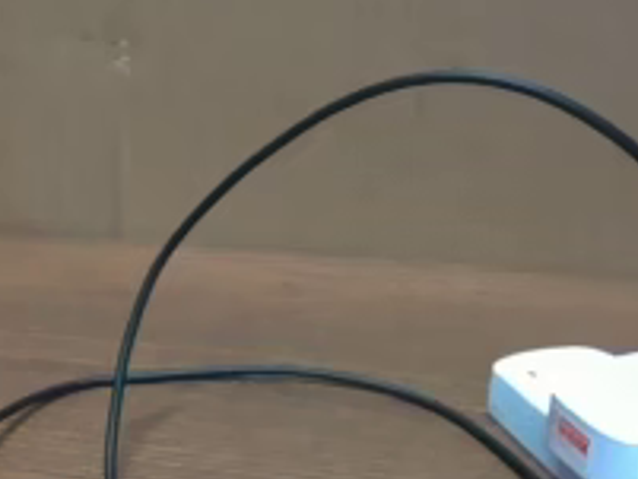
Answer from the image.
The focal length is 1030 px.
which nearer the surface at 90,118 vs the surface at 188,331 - The surface at 188,331.
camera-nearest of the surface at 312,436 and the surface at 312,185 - The surface at 312,436.
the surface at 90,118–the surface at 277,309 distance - 17.1 cm.
